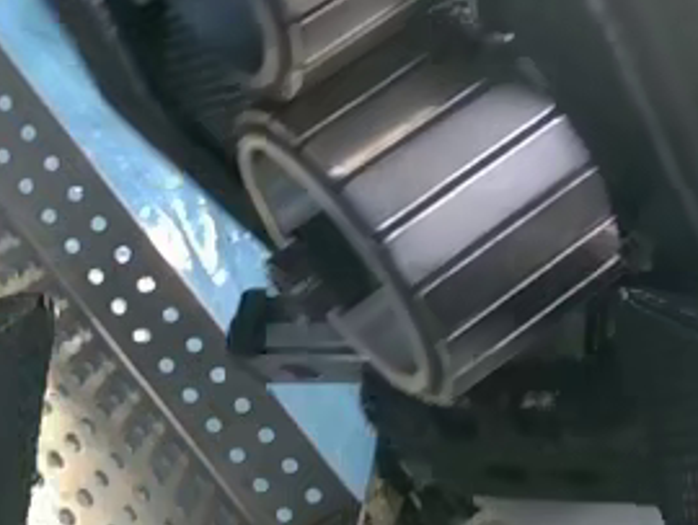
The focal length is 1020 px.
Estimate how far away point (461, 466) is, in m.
0.13
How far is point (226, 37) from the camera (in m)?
0.09
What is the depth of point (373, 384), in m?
0.13
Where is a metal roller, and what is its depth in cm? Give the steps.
Pixel: (435, 203)
Edge pixels: (338, 76), (528, 341)
Apparent span = √((528 - 338)² + (341 - 76)²) = 326 px
True span ≈ 3.1 cm
Distance = focal length × true span / apparent span = 1020 × 3.1 / 326 = 9.7 cm
